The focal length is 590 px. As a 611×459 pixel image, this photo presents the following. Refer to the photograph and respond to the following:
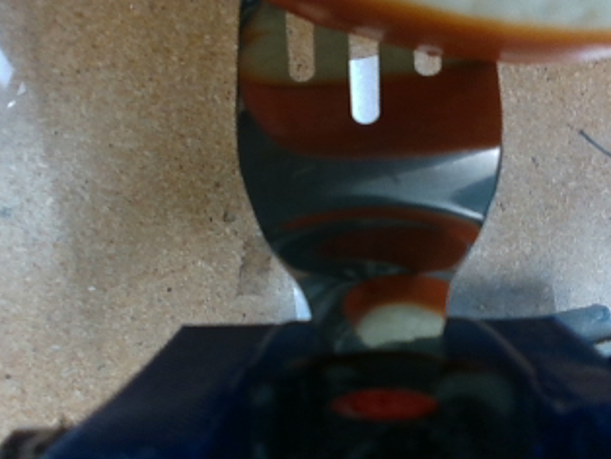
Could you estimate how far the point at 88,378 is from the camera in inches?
8.59

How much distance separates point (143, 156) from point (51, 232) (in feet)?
0.14

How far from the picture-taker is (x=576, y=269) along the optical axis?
0.24m

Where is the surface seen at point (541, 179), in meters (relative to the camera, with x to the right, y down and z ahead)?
(0.093, -0.019, 0.233)

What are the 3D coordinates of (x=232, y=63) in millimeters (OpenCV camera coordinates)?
(-26, -59, 211)

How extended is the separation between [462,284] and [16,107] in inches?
6.83

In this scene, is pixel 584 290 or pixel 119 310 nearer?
pixel 119 310

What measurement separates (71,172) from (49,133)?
0.048 ft

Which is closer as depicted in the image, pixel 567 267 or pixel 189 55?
pixel 189 55

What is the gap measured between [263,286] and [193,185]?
0.149 ft

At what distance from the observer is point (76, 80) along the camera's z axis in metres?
0.20

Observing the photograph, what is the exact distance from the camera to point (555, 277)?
0.24 metres

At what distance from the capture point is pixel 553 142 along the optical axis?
0.759ft

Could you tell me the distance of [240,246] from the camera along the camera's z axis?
22.0cm

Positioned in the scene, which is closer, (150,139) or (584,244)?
(150,139)

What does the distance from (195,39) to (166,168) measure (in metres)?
0.05

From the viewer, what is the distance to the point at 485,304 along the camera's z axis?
0.24 m

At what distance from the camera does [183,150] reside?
0.697ft

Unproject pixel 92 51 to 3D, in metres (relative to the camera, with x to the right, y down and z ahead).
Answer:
(-0.072, -0.060, 0.204)

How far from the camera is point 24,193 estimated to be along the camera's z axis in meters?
0.21

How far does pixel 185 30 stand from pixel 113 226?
0.07 m
